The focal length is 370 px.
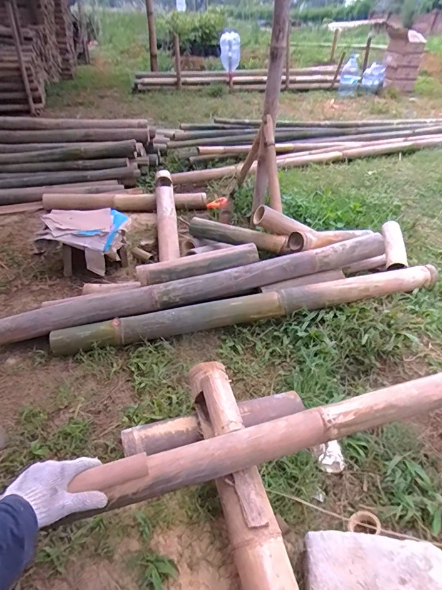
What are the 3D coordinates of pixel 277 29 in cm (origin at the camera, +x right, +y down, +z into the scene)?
(20.5, -96.1, 135.3)

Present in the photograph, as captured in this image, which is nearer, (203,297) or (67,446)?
(67,446)

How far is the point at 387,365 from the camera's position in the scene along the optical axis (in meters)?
1.07

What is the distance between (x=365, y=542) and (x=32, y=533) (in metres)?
0.57

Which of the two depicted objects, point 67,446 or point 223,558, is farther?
point 67,446

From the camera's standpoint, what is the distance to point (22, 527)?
533 mm

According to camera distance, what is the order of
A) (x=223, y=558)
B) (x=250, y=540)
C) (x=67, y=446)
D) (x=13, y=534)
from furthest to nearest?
(x=67, y=446) → (x=223, y=558) → (x=250, y=540) → (x=13, y=534)

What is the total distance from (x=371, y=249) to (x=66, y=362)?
3.535 ft

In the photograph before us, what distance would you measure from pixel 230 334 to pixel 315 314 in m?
0.28

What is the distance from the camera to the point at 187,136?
8.564 ft

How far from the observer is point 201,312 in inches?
46.74

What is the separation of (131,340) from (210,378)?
1.296 ft

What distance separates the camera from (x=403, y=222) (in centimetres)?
171.0

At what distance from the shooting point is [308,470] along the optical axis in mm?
857

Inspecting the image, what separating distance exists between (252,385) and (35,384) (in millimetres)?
622

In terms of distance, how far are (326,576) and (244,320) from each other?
0.72 m

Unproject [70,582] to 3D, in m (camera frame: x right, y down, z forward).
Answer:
(-0.284, 0.542, 0.703)

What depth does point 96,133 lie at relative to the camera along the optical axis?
2155 mm

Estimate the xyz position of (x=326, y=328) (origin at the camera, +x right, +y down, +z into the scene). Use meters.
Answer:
(0.332, 0.106, 1.176)

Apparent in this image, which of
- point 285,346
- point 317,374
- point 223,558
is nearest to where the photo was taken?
point 223,558

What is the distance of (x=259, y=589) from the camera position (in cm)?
60.1

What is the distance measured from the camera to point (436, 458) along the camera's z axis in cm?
86.0

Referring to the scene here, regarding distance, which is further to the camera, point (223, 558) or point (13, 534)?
point (223, 558)
